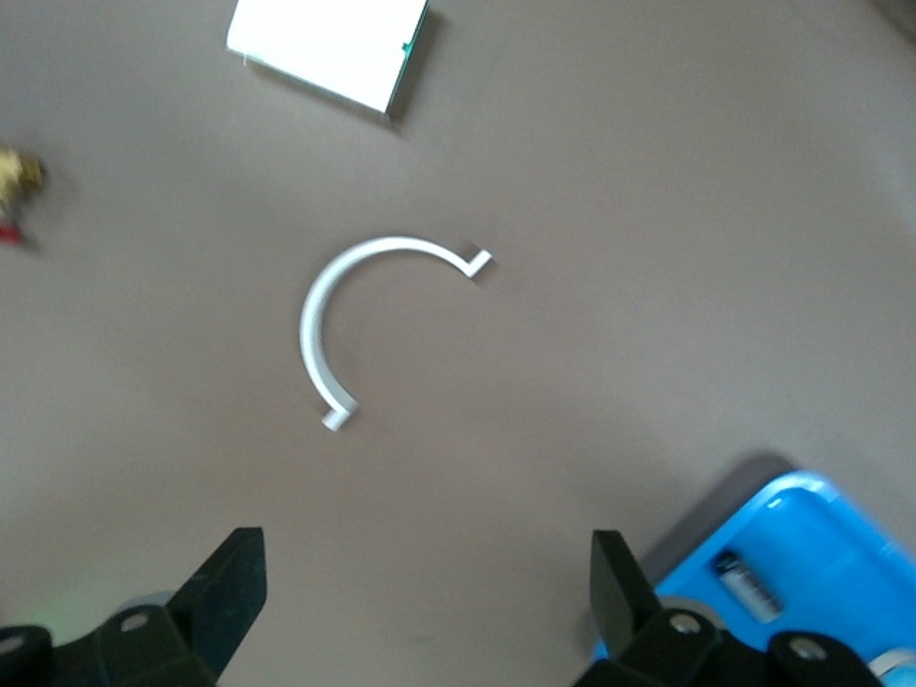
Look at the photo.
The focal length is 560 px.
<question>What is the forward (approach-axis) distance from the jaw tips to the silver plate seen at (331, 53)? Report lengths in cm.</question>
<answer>27.1</answer>
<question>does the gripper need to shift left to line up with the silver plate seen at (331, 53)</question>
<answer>Yes</answer>
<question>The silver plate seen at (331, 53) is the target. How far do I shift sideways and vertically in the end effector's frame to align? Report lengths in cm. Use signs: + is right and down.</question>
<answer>[-8.8, -26.1]</answer>
